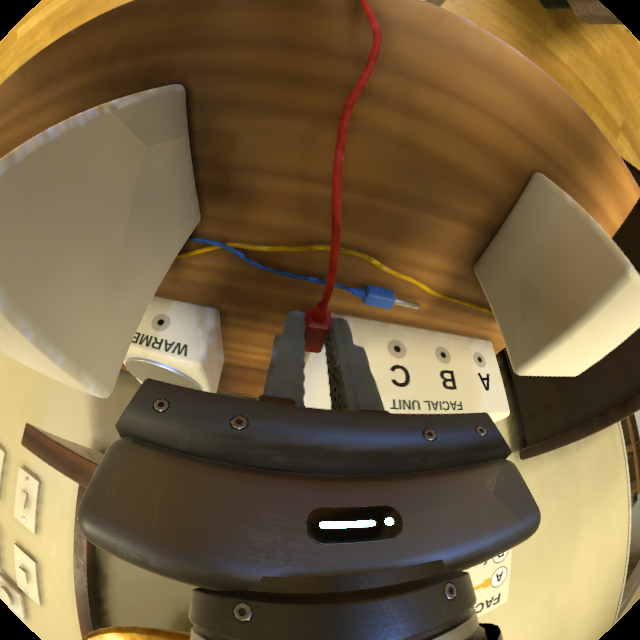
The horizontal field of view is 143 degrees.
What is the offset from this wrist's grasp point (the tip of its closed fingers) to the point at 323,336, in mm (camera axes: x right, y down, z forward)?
(5, 4, -8)

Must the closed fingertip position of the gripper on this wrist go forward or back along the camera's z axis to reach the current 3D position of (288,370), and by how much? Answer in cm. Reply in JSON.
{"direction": "back", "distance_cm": 5.7}

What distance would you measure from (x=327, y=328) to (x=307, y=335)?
1.3 centimetres

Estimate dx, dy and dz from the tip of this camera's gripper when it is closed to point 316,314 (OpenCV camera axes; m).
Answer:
(0.001, -0.008, -0.016)

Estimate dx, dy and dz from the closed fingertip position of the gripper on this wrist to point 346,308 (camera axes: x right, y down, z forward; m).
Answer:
(0.030, -0.017, 0.109)

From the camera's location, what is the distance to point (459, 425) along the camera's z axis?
66 mm

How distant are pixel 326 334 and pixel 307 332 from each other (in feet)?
0.035

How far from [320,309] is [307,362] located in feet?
0.202

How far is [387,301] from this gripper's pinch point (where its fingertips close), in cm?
10.1

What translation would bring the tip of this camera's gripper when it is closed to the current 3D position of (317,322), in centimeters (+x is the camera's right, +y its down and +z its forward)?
(0.2, -0.4, -1.3)

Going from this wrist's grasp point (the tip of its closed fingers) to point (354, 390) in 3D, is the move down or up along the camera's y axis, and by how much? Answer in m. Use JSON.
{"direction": "down", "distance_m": 0.021}

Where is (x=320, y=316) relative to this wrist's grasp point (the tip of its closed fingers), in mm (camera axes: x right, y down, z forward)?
(3, -7, -16)

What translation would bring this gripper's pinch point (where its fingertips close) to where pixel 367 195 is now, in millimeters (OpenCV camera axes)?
(36, -92, 8)

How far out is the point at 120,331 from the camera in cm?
9.7

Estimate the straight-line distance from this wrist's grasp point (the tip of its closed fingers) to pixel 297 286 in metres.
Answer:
0.096

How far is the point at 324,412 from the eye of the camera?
6.4 centimetres

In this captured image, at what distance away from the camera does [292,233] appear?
19.1cm

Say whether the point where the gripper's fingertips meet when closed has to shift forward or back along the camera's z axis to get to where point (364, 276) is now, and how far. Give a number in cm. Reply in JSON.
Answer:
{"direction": "forward", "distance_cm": 7.2}

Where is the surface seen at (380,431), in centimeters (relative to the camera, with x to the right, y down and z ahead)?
(1.6, 2.9, 6.1)

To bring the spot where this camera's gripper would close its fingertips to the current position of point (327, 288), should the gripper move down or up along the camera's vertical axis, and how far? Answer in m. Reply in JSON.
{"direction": "up", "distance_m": 0.021}
